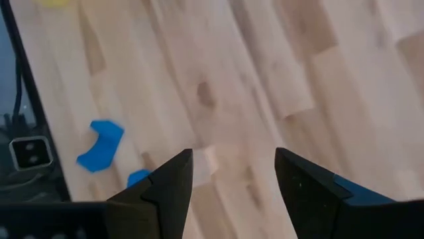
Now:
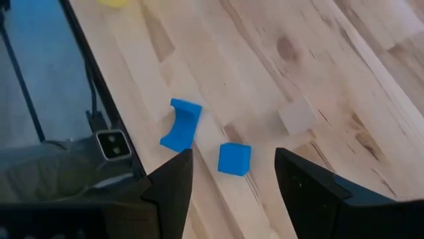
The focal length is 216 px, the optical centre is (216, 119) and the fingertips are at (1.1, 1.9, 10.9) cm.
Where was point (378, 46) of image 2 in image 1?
[277, 112]
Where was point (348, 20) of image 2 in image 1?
[259, 83]
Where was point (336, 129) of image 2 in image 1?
[233, 177]
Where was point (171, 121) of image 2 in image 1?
[95, 137]
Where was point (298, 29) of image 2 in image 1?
[217, 80]
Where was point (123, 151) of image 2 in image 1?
[42, 159]
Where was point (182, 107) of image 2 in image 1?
[105, 127]
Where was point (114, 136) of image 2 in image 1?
[33, 143]
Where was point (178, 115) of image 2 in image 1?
[101, 134]
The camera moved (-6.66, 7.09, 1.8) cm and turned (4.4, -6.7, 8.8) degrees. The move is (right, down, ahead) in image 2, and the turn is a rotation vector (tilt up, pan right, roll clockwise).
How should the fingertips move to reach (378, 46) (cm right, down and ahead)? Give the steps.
Match in image 1: (277, 112)
Lens distortion: small
Corrected for the turn = (277, 112) rotated by (-4.4, 6.7, -8.8) degrees = (305, 117)
Disparity in x = 305 - 378 = -73 px
Pixels from centre = 305 - 216 = 89 px
Depth = (focal length * move right - pixels from centre * move ahead) / disparity = (216 * (-6.66) - 89 * 1.8) / (-73) = (-1438.56 - 160.2) / (-73) = -1598.76 / (-73) = 21.9 cm
Right of the camera: about 16.7 cm
Down from the camera: about -7.6 cm
From the fingertips = (right, down, depth) - fingertips = (16.7, -7.6, 21.9) - (1.1, 1.9, 10.9) = (15.6, -9.5, 11.0) cm
Between the fingers? no
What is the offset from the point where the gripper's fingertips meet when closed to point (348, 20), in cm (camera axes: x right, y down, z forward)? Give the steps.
Match in image 1: (259, 83)
Lens distortion: small
Corrected for the turn = (259, 83) rotated by (-4.4, 6.7, -8.8) degrees = (280, 91)
Disparity in y = 91 - 20 = 71 px
Pixels from centre = 91 - 119 = -28 px
Depth = (focal length * move down - pixels from centre * move ahead) / disparity = (216 * 7.09 - (-28) * 1.8) / 71 = (1531.44 - (-50.4)) / 71 = 1581.84 / 71 = 22.3 cm
Right of the camera: about 13.8 cm
Down from the camera: about -10.4 cm
From the fingertips = (right, down, depth) - fingertips = (13.8, -10.4, 22.3) - (1.1, 1.9, 10.9) = (12.7, -12.3, 11.4) cm
Between the fingers? no
